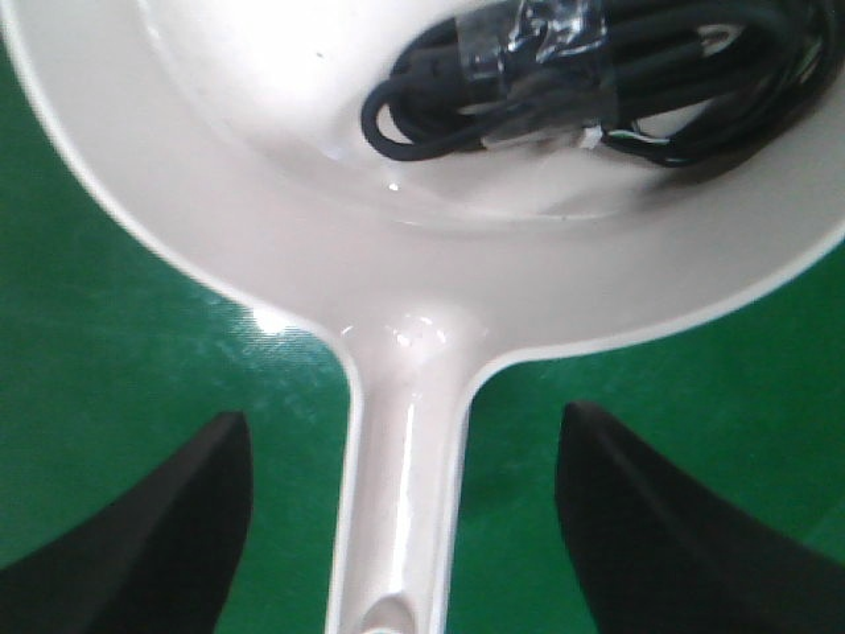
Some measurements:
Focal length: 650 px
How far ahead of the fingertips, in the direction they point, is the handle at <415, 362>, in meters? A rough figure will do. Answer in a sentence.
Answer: The along-axis distance from the fingertips to the handle at <415, 362> works out to 0.04 m.
